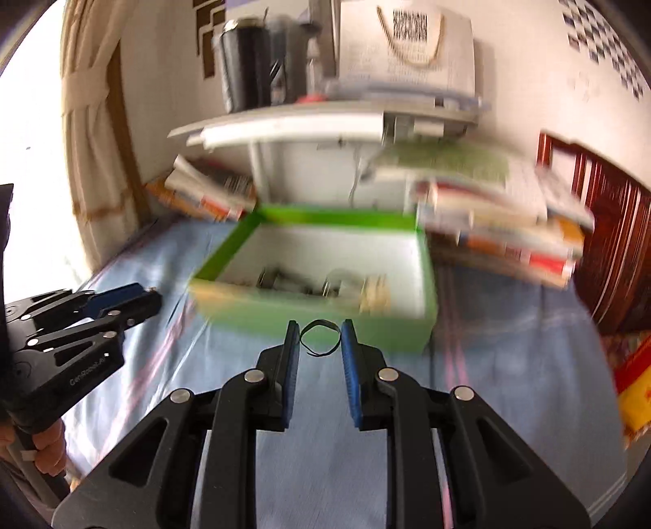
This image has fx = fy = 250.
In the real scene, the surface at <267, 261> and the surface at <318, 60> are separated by 0.36 m, point to point.
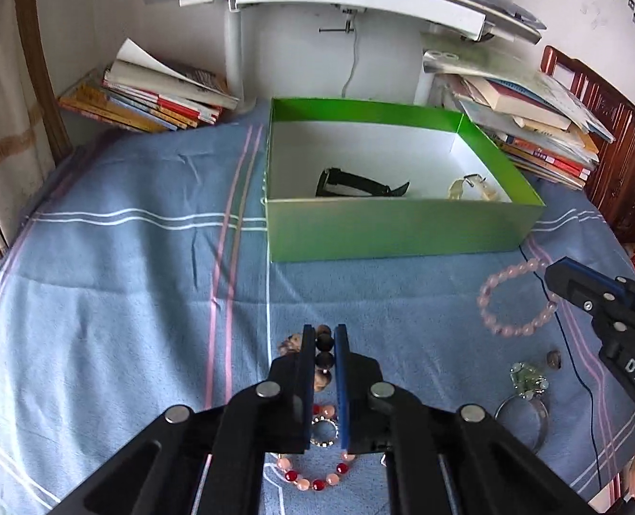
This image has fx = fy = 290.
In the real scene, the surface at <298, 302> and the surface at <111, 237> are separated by 0.22 m, point to point.
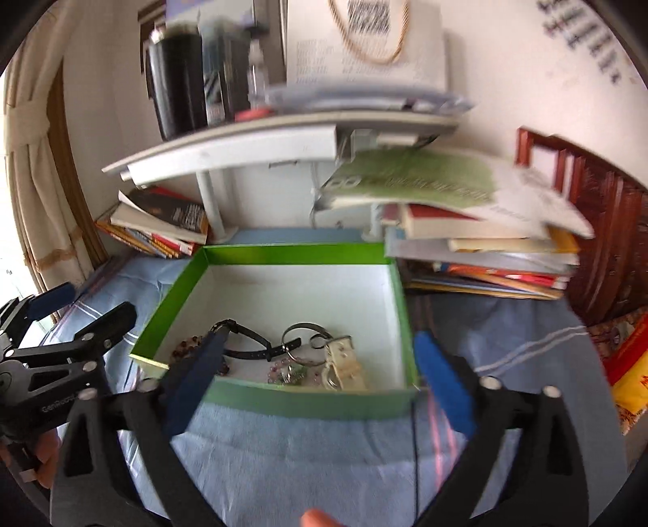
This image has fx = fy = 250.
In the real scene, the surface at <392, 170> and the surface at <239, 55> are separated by 0.28 m, point to point.
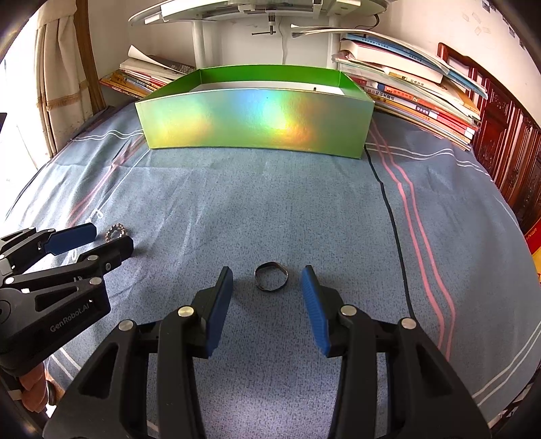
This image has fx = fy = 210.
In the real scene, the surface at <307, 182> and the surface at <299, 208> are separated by 0.04 m, point to point.
